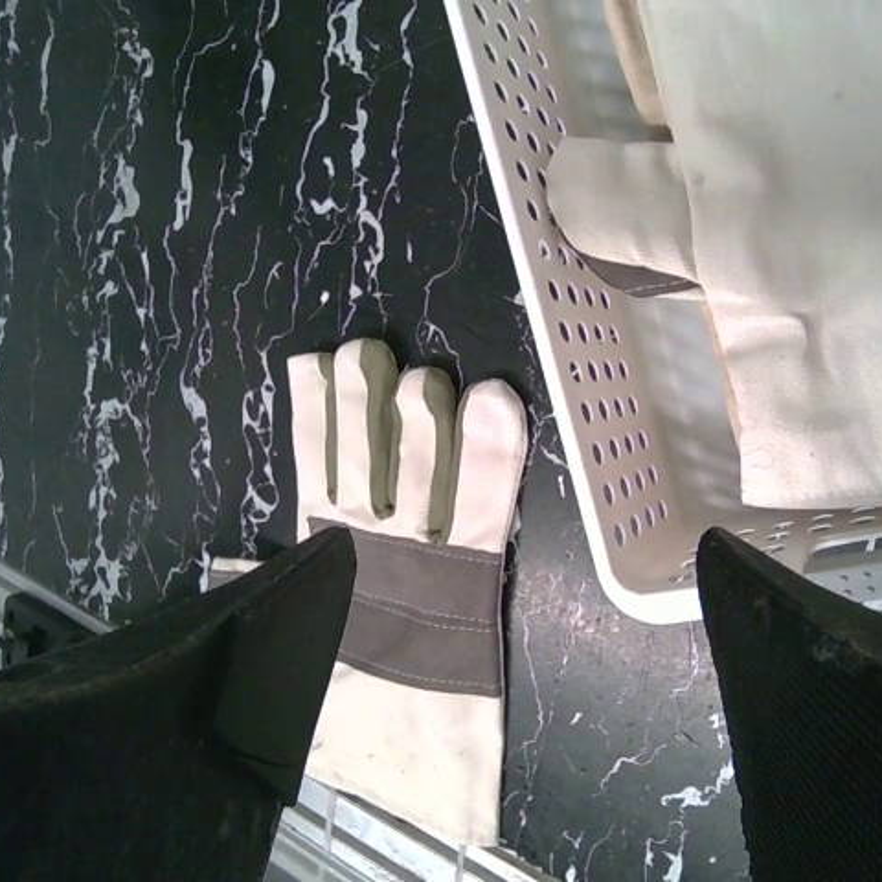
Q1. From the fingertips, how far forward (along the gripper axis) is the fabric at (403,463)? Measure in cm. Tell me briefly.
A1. Looks like 14.9 centimetres.

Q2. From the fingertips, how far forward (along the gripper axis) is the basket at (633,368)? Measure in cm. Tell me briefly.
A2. Looks like 13.8 centimetres.

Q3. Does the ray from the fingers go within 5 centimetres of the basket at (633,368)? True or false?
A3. false

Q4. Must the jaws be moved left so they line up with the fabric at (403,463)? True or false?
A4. true

